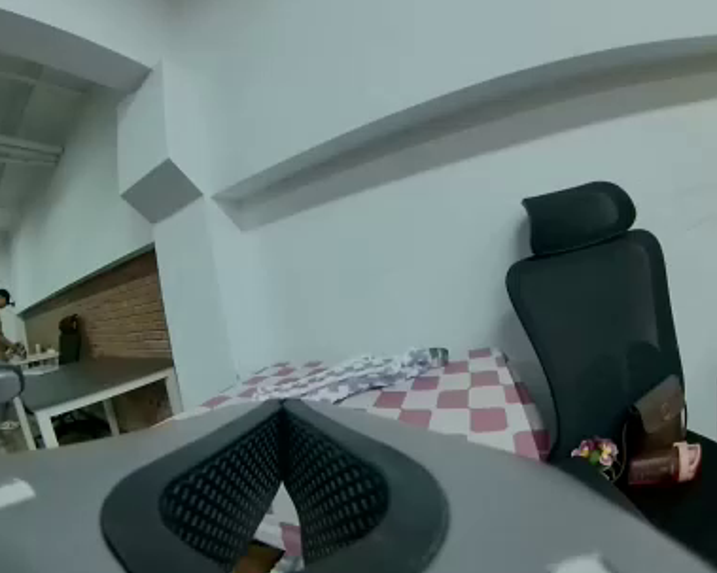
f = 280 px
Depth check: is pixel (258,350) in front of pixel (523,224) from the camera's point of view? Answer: no
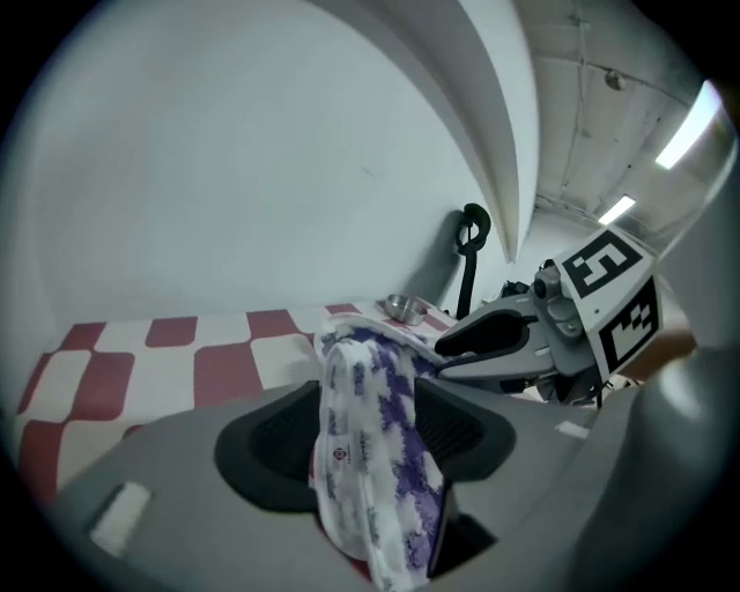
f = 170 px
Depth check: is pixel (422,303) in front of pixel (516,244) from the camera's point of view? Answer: yes
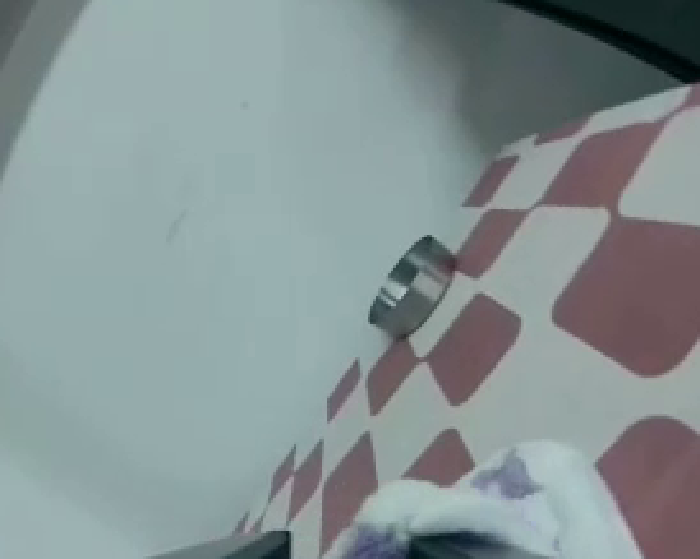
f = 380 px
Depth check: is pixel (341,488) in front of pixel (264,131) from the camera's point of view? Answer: yes
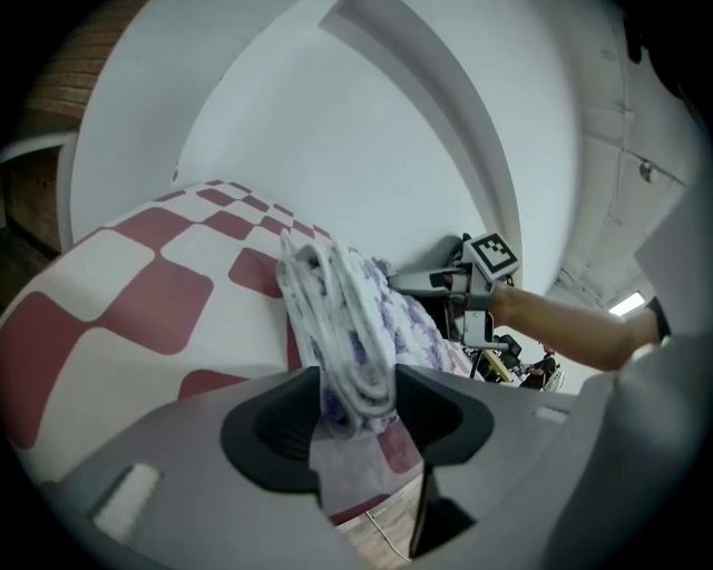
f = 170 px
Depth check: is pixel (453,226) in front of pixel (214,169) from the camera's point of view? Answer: no
